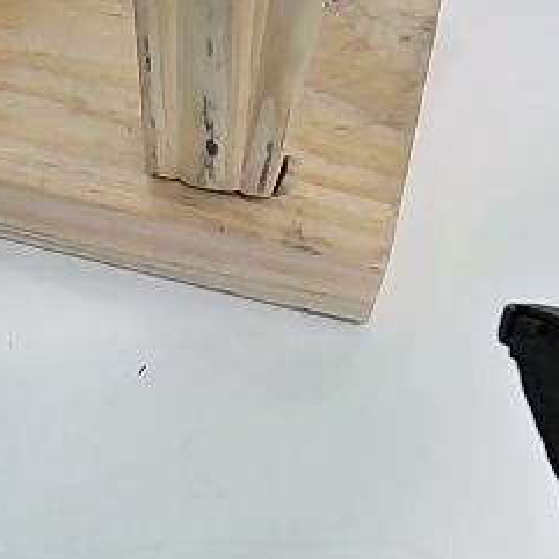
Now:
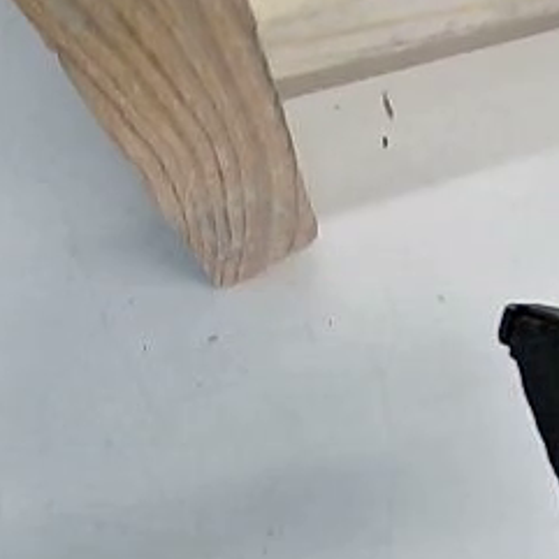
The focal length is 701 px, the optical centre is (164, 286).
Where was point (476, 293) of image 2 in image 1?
out of view
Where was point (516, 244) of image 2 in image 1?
out of view
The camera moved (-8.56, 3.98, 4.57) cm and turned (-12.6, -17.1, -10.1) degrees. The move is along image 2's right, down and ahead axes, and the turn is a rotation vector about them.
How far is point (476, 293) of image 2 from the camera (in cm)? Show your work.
Match in image 1: out of view, so can't triangulate
Estimated depth ≈ 13.5 cm
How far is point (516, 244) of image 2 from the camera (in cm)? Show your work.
Match in image 1: out of view, so can't triangulate
Estimated depth ≈ 13.7 cm
